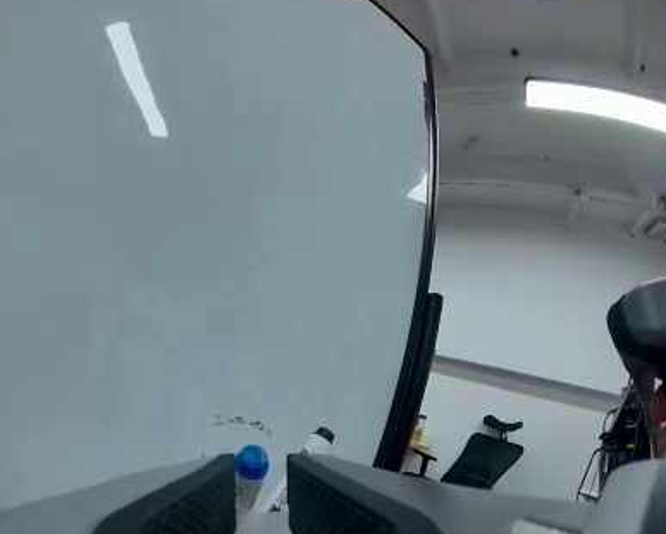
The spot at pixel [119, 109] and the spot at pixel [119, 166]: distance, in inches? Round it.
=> 2 inches.
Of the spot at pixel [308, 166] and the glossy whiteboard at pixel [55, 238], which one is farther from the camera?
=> The spot at pixel [308, 166].
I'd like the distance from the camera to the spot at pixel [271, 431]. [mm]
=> 172 millimetres.
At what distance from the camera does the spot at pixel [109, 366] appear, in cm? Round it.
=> 11 centimetres.
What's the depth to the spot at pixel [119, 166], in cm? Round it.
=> 14 centimetres.
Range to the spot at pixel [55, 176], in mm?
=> 108 millimetres.
